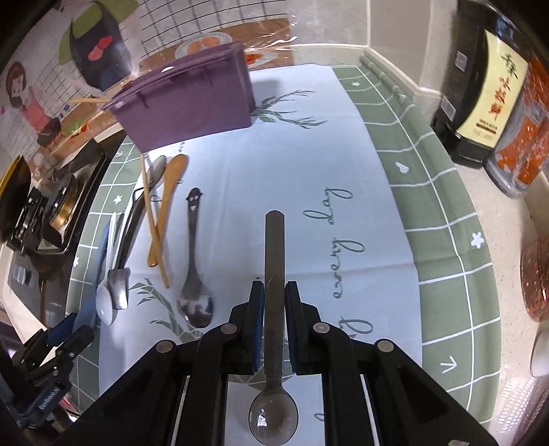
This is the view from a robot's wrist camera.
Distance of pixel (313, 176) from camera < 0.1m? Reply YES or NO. NO
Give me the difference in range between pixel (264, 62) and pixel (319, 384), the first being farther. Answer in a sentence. Pixel (264, 62) is farther by 0.187m.
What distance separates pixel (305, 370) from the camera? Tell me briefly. Estimated at 0.066m.
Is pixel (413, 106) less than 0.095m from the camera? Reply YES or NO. NO
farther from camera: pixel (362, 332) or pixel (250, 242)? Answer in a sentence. Pixel (250, 242) is further away.
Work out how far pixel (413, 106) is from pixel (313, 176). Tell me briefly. Straight line: 0.162m.
